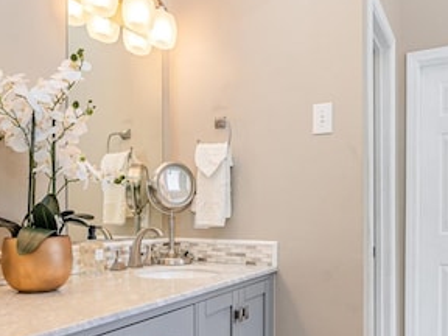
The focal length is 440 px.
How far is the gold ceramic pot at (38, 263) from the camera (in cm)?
122.2
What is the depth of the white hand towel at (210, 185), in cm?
188.6
